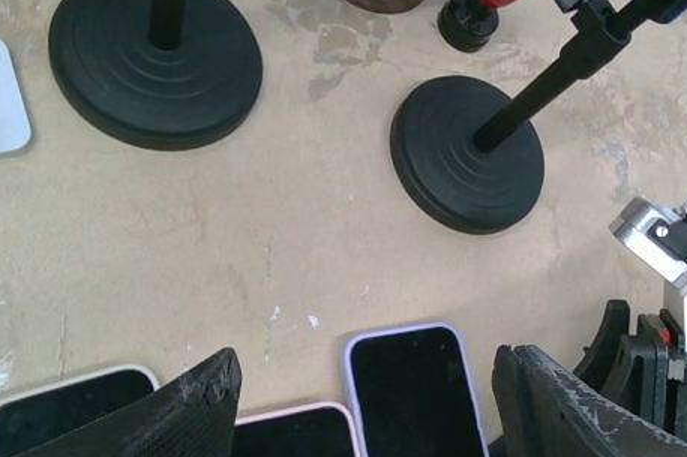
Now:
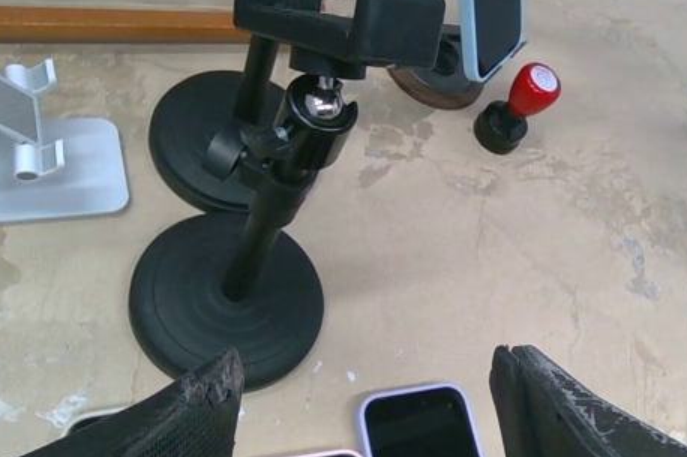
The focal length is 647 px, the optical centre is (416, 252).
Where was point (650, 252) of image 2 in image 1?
[633, 155]
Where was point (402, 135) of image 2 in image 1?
[356, 35]
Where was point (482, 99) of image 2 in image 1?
out of view
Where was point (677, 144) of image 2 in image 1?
[661, 31]
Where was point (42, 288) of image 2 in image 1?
out of view
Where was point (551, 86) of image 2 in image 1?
out of view
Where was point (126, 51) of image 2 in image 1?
out of view
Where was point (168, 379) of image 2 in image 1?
[103, 343]
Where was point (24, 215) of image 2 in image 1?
out of view
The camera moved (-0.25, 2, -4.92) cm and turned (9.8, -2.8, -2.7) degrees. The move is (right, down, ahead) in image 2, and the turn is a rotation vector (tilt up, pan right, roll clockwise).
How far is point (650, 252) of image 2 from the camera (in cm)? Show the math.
In image 1: (633, 155)
Lens distortion: small
Corrected for the turn = (633, 155) rotated by (-9.8, 2.8, 2.7) degrees = (668, 277)
Shift in y = 277 - 252 = 25 px
Pixels from centre = 277 - 252 = 25 px
Depth = (focal length × move down - pixels from centre × move ahead) / shift = (647 × 2 - 25 × (-4.92)) / 25 = (1294 - (-123)) / 25 = 1417 / 25 = 56.7 cm
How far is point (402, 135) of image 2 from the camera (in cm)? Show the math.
In image 1: (356, 35)
Lens distortion: small
Corrected for the turn = (356, 35) rotated by (-9.8, 2.8, 2.7) degrees = (397, 151)
Shift in y = 151 - 135 = 16 px
Pixels from centre = 151 - 252 = -101 px
Depth = (focal length × move down - pixels from centre × move ahead) / shift = (647 × 2 - (-101) × (-4.92)) / 16 = (1294 - 496.92) / 16 = 797.08 / 16 = 49.8 cm
